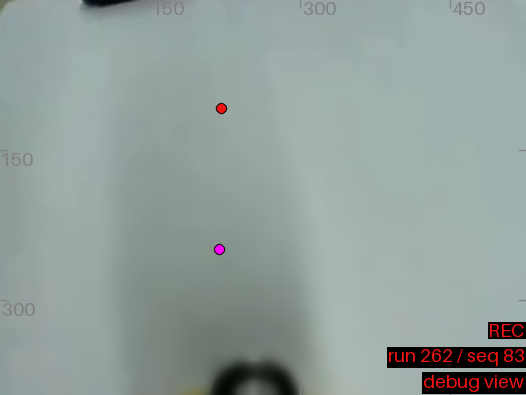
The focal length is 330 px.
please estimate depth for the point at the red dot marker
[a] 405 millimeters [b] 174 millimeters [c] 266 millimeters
b
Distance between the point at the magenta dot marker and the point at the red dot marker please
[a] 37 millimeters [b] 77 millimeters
b
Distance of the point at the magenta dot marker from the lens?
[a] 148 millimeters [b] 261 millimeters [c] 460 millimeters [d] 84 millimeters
a
